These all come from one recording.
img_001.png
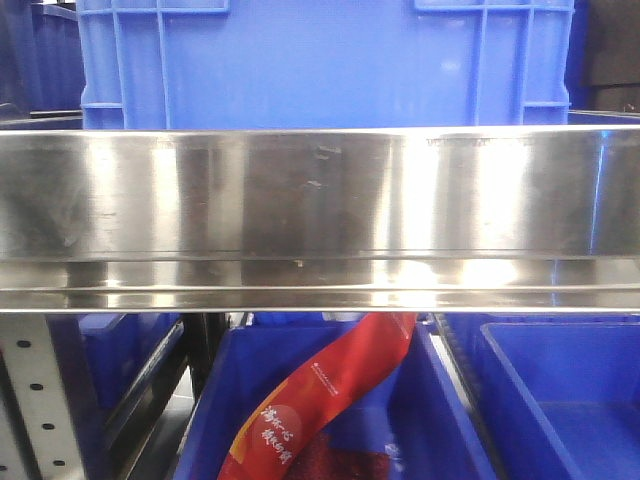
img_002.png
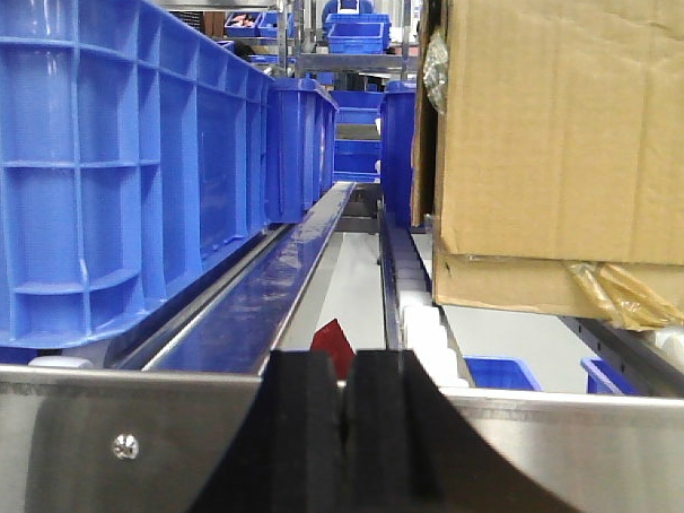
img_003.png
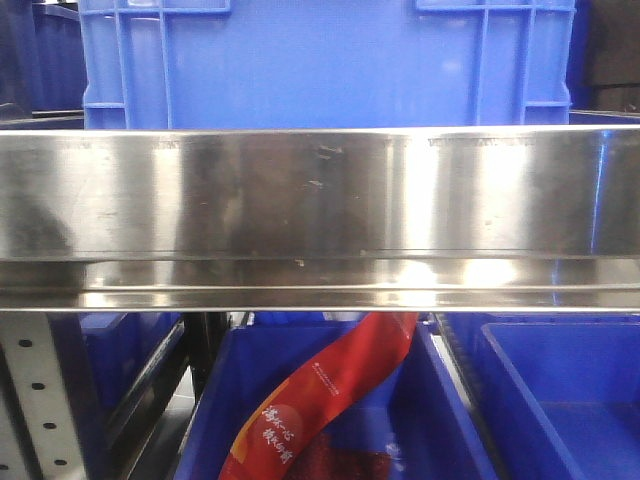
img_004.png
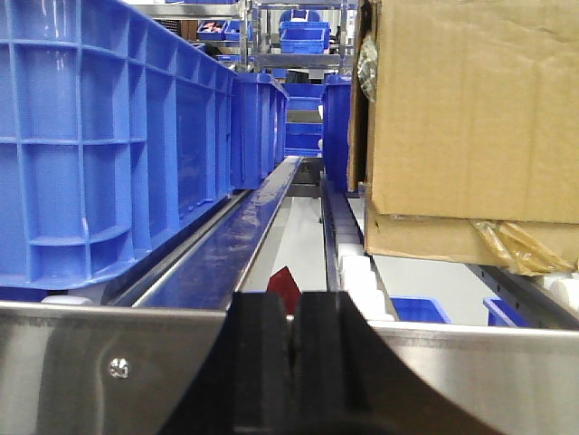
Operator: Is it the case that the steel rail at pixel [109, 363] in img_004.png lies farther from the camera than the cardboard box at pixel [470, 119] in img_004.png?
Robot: no
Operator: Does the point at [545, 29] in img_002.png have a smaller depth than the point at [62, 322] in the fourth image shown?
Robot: no
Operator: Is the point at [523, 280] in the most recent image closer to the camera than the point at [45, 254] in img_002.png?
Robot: no
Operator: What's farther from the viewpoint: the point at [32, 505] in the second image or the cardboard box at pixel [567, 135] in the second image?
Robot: the cardboard box at pixel [567, 135] in the second image
